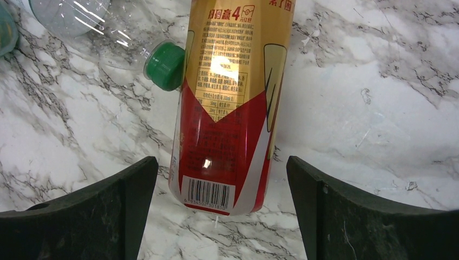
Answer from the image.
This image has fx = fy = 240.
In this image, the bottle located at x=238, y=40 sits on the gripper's right.
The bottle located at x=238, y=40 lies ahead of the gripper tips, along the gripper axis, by 3.5 centimetres.
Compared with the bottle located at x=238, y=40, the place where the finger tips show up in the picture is lower.
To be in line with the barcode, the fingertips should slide 0.6 centimetres left.
